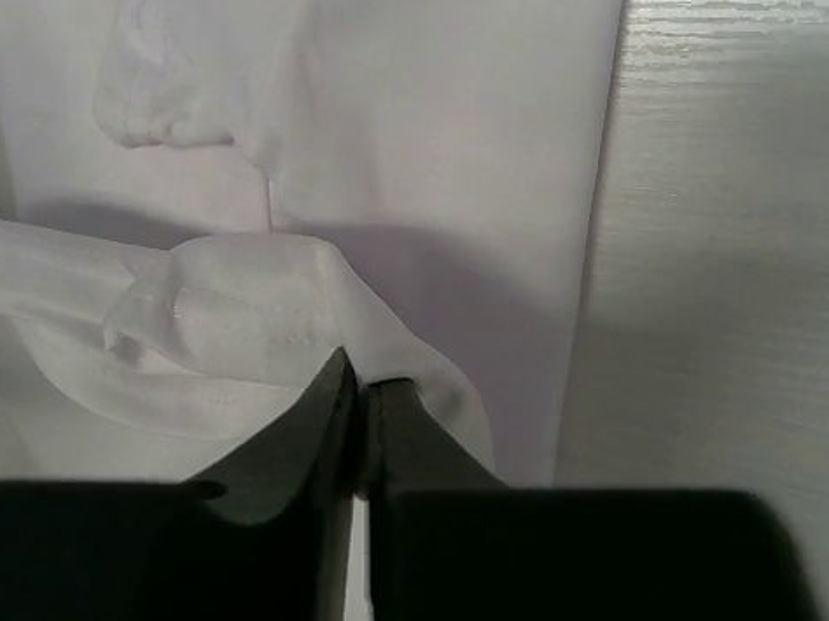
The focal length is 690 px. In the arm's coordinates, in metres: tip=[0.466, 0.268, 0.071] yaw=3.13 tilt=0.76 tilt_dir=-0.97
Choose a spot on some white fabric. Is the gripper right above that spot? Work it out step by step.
White fabric: pixel (368, 41)
Where the gripper would land: (460, 303)
Offset right in the picture ≈ -0.028 m
Offset up in the picture ≈ 0.070 m
Picture right, in the arm's axes = (cos(yaw), sin(yaw)) = (cos(3.13), sin(3.13)) = (-1.000, 0.012)
Picture up, in the arm's axes = (-sin(yaw), cos(yaw)) = (-0.012, -1.000)
Move = offset right × picture right + offset up × picture up = -0.028 × (-1.000, 0.012) + 0.070 × (-0.012, -1.000) = (0.027, -0.070) m
New position = tip + move = (0.466, 0.268) + (0.027, -0.070) = (0.493, 0.198) m
Distance to move = √(0.027² + (-0.070)²) = 0.075 m
Lined up (within 0.02 m)? 0.075 ≥ 0.02, so no
